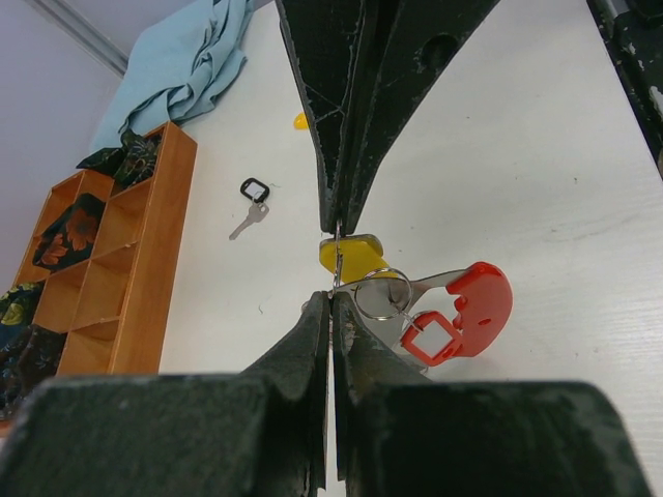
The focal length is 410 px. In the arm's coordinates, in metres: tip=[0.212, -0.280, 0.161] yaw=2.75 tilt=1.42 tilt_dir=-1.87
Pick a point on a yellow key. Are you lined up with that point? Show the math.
Yellow key: at (363, 251)
Where the gripper would land, going straight down: (452, 373)
Offset right in the picture ~ 0.016 m, after correcting for the viewing angle (in raw pixels, the point is left of the landing spot)
Offset up in the picture ~ 0.014 m
Picture right, in the arm's axes = (cos(yaw), sin(yaw)) = (cos(2.75), sin(2.75)) = (-0.924, 0.382)
Picture up, in the arm's axes = (-sin(yaw), cos(yaw)) = (-0.382, -0.924)
Move = offset right * picture right + offset up * picture up = 0.016 * (-0.924, 0.382) + 0.014 * (-0.382, -0.924) = (-0.020, -0.007) m
Goal = tip + move = (0.212, -0.280) + (-0.020, -0.007) = (0.192, -0.287) m
Distance to move = sqrt((-0.020)**2 + (-0.007)**2) = 0.021 m
Lined up (within 0.02 m)? 0.021 >= 0.02, so no
